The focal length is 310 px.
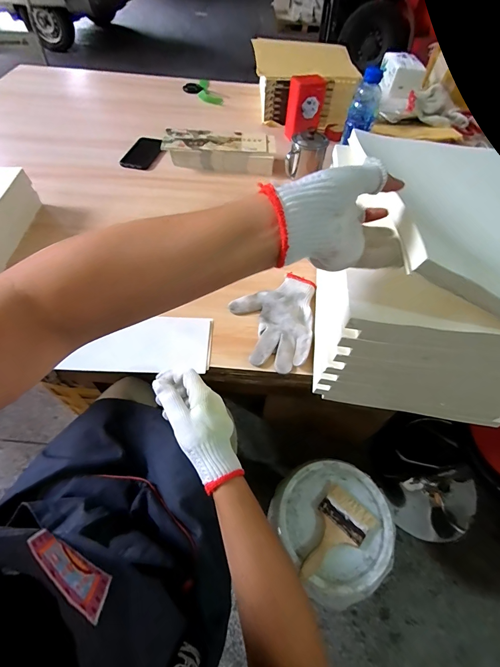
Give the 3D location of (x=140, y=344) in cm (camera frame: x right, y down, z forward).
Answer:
(-17.8, 1.7, 50.5)

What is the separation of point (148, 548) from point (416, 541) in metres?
1.065

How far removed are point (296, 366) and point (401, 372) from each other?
0.156 m

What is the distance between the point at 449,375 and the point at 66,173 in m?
0.919

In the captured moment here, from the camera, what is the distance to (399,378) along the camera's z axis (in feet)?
1.303

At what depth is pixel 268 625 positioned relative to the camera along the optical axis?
0.289m

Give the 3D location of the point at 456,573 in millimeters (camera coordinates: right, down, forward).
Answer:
(713, 830, 1071)

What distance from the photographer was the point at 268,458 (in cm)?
117.7

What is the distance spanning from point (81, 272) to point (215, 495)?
0.881 ft

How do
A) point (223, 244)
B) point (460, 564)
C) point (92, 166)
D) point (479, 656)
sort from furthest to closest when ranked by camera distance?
point (460, 564), point (479, 656), point (92, 166), point (223, 244)

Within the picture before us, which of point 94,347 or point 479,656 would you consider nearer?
point 94,347

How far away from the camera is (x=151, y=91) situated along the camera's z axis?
1040 millimetres

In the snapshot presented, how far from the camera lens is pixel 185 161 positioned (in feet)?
2.571

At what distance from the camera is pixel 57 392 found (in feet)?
2.636

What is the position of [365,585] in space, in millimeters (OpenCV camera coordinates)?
(228, 500, 614)

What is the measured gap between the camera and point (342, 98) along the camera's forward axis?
89.5cm

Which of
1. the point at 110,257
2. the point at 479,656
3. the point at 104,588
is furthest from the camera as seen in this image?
the point at 479,656

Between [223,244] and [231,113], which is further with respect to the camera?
[231,113]

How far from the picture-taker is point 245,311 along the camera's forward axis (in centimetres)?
55.4

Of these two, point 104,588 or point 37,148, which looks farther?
point 37,148

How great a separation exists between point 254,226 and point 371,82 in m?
0.735

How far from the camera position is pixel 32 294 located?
0.694ft

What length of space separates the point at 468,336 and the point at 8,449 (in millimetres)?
1469
